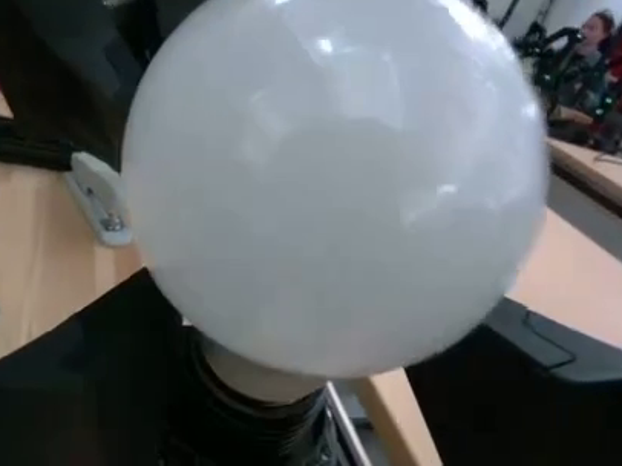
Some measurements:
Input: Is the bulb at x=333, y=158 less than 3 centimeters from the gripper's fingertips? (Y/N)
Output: N
